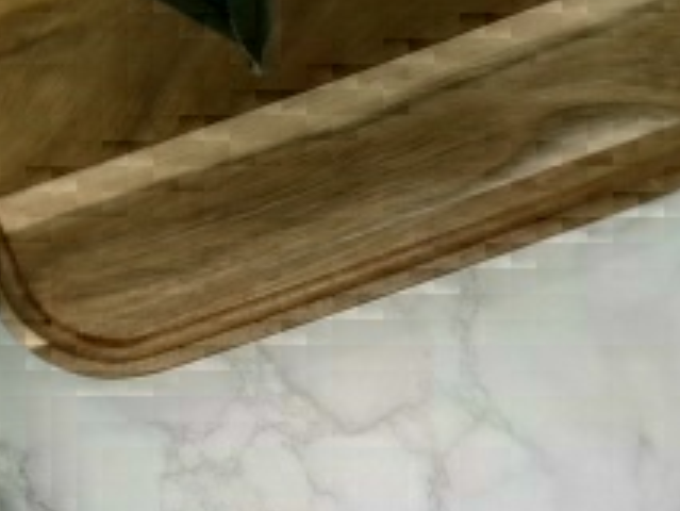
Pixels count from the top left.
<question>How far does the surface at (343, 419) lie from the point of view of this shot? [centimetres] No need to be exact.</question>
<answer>41</answer>
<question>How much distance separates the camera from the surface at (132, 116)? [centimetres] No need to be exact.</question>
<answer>40</answer>
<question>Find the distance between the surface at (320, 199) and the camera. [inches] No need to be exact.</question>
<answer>16</answer>
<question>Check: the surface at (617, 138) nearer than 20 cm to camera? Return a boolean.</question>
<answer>False</answer>
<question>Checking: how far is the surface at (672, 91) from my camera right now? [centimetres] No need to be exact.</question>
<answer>40</answer>
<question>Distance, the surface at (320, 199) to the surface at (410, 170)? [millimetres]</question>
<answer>38</answer>
